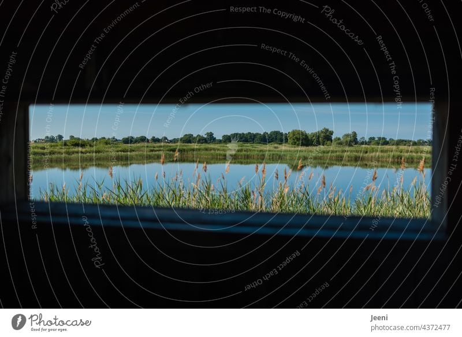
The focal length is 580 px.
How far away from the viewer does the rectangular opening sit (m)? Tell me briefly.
It's roughly 1.42 meters from the lens.
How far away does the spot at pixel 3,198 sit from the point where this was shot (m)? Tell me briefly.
It's 1.50 meters away.
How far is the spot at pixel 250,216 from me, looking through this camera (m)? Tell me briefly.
Close to 1.44 meters.
